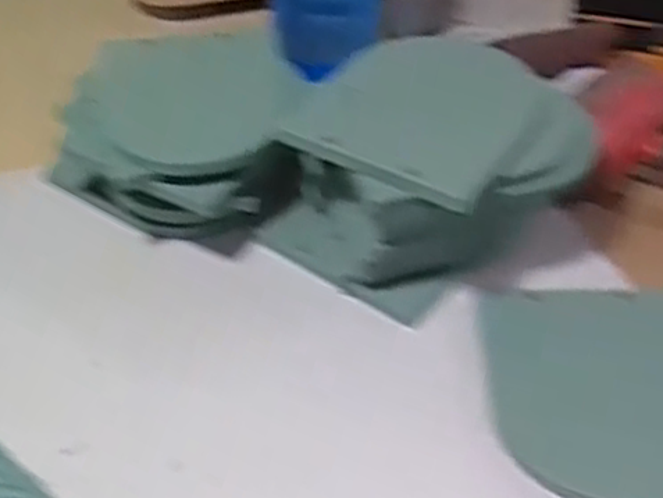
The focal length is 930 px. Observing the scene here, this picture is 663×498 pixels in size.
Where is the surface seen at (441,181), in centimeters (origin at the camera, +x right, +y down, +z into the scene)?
(7.0, -4.3, 60.3)

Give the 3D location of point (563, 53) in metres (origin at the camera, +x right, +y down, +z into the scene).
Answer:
(0.219, -0.185, 0.895)

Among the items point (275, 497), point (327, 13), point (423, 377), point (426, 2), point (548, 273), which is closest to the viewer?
point (275, 497)

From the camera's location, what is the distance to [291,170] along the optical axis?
75.4cm

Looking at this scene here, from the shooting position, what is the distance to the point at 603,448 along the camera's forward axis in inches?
23.43

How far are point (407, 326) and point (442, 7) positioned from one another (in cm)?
47.8

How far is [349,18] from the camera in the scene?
32.77 inches

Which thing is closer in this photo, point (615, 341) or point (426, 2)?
point (615, 341)

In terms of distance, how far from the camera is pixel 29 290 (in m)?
0.851

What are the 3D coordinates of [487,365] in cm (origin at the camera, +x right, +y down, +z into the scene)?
(10.6, 8.0, 64.3)

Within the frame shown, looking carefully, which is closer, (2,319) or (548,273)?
(548,273)

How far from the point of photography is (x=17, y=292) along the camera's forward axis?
840 millimetres

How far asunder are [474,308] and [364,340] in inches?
3.34

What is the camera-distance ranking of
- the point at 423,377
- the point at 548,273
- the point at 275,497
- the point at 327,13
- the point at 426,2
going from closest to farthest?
the point at 275,497 → the point at 423,377 → the point at 548,273 → the point at 327,13 → the point at 426,2

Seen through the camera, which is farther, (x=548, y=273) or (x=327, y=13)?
(x=327, y=13)

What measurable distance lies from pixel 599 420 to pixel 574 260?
15.3 centimetres

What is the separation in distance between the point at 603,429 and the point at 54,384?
1.770ft

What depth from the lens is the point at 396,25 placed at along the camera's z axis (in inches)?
39.49

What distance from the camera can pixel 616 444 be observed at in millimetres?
596

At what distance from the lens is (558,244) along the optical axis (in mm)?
739

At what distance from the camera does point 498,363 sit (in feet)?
2.112

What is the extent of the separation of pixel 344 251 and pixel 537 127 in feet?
0.541

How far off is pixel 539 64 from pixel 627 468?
0.432 metres
